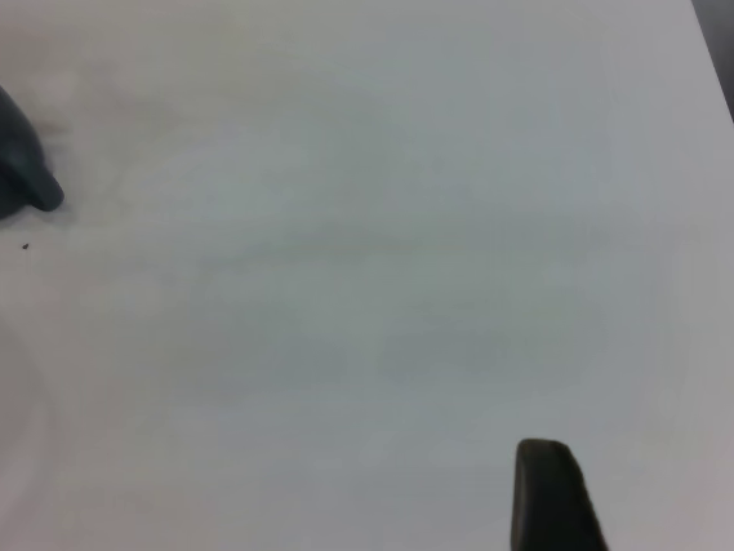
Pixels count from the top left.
Query: Depth check: which is nearer the camera, the spot at [170, 181] or the spot at [293, 12]?
Result: The spot at [170, 181]
Query: Depth check: which is nearer the camera, the spot at [62, 43] or the spot at [80, 269]?
Result: The spot at [80, 269]
Query: Depth check: which is nearer the camera, the spot at [310, 9] or the spot at [23, 278]?
Result: The spot at [23, 278]
Query: Please tell me the depth of the spot at [707, 18] as seen from the camera. I need it in centimetres.
Result: ~131.2 centimetres
Query: What's the 3D distance the spot at [80, 269] to the spot at [293, 12]? I need it in centimetres.
Result: ~29.4 centimetres
